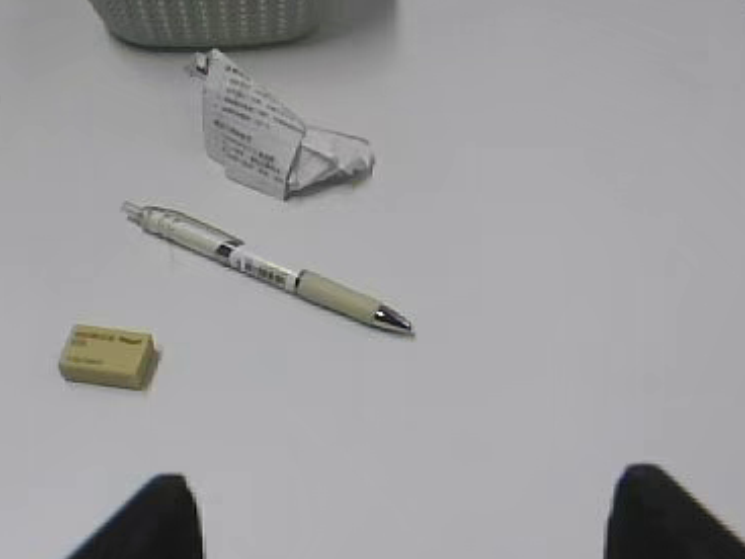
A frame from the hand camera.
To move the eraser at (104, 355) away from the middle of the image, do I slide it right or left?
left
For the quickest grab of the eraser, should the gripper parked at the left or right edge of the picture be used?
left
